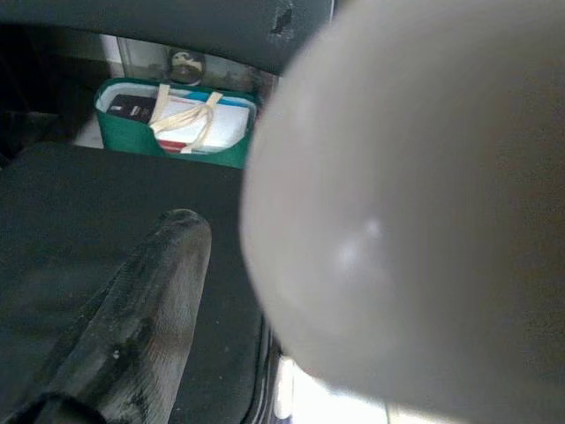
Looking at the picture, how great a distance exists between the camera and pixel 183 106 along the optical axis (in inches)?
34.05

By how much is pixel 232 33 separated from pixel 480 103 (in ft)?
1.094

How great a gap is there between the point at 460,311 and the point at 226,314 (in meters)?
0.322

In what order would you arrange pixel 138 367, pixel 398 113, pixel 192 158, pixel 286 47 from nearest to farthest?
pixel 138 367 < pixel 398 113 < pixel 286 47 < pixel 192 158

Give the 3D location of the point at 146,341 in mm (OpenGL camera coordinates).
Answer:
(-24, -22, -62)

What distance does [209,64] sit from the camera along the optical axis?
1005 mm

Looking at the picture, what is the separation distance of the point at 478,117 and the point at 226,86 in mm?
976

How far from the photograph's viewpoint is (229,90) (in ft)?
2.974

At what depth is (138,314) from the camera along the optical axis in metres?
0.062

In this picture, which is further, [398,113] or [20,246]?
[20,246]

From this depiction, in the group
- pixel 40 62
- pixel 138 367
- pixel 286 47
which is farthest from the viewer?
pixel 40 62

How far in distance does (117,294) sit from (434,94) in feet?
0.276

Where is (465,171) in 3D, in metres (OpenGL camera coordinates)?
(0.039, 0.009, -0.079)

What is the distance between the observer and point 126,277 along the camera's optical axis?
0.220 feet

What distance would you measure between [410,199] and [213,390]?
306 mm

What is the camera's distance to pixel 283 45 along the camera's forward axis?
1.182 feet

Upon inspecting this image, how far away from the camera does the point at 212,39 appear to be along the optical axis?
36.4 cm

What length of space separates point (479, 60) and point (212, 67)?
1017 millimetres

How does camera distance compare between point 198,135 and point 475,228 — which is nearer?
point 475,228

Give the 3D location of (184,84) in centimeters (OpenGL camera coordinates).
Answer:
(-26.1, 32.9, -92.7)

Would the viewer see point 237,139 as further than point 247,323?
Yes

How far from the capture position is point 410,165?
87mm

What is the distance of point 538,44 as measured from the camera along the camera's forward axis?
8.0cm
